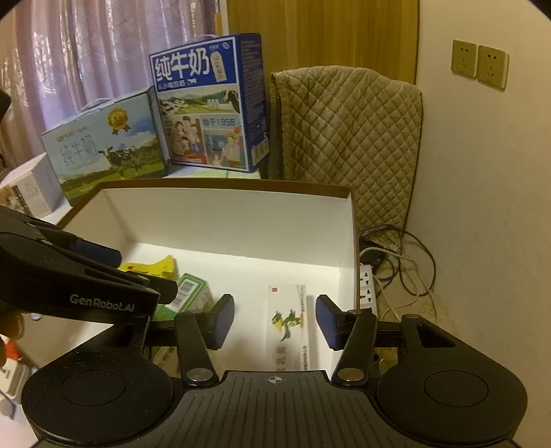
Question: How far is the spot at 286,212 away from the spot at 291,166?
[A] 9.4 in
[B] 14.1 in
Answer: B

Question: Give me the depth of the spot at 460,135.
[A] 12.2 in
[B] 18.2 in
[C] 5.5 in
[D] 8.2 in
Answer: B

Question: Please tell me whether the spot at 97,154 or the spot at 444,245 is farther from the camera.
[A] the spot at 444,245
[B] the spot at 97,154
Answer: A

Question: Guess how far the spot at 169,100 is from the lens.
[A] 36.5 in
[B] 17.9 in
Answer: B

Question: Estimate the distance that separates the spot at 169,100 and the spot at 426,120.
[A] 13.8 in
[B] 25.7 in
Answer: B

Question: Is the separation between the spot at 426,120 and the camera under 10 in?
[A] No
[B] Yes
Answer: A

